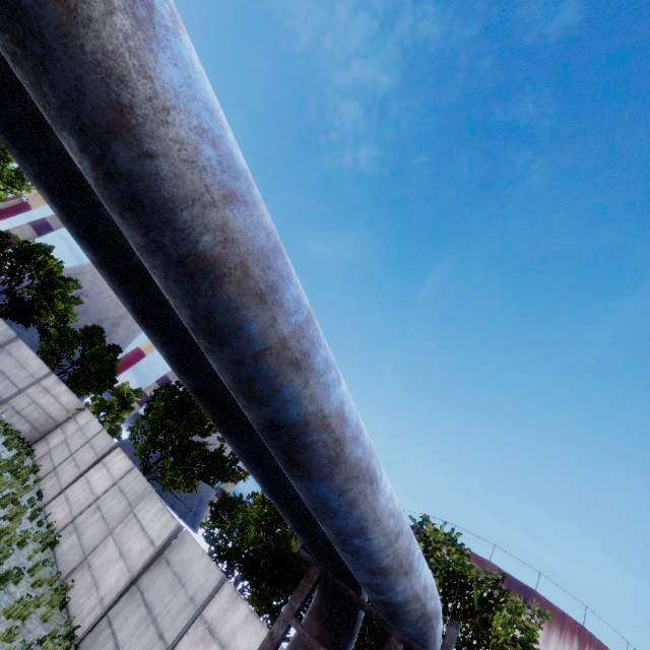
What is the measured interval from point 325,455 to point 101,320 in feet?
309

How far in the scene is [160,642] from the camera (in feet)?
28.1

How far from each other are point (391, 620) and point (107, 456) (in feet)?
63.0

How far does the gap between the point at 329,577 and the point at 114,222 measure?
3.74m

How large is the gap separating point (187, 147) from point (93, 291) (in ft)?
315

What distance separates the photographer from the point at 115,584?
10.4 m

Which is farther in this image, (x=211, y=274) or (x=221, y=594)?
(x=221, y=594)

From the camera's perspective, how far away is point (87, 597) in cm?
1043

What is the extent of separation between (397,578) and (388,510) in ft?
2.19

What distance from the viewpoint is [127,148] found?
3.47ft

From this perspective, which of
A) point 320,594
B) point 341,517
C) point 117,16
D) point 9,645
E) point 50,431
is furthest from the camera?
point 50,431

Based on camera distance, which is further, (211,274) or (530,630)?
(530,630)

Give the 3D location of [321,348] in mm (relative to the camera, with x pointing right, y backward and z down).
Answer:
(-18, -1669, 123)

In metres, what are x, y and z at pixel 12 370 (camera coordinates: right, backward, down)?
(-19.86, -20.67, 2.87)

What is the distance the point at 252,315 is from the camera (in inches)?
53.9

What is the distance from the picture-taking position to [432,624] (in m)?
2.83

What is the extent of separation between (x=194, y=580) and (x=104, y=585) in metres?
3.53

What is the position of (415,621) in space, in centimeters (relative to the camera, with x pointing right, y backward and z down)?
(76, -271, 247)

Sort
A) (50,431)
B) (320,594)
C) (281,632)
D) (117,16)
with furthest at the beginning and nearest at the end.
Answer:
(50,431) > (320,594) > (281,632) > (117,16)

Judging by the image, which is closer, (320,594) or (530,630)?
(320,594)

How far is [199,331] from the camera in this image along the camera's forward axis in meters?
1.43

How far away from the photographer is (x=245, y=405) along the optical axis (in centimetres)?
165

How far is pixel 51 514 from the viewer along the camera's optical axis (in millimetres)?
14750
